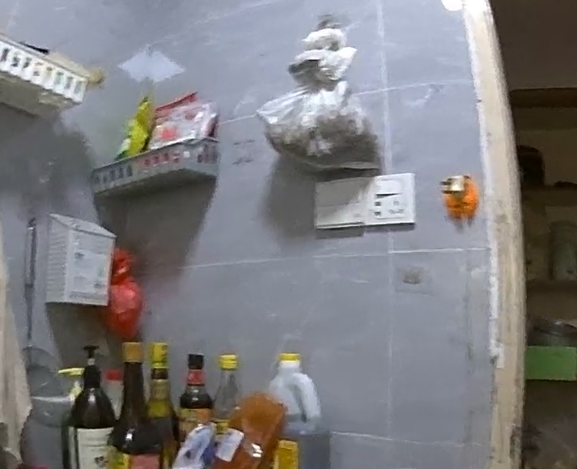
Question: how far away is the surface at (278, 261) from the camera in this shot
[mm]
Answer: roughly 875 mm

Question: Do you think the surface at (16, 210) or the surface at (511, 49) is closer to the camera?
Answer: the surface at (16, 210)

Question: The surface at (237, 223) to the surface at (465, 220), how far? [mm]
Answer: roughly 413 mm

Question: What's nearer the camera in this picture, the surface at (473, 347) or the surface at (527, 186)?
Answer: the surface at (473, 347)

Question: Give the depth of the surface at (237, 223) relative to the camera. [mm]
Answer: roughly 933 mm

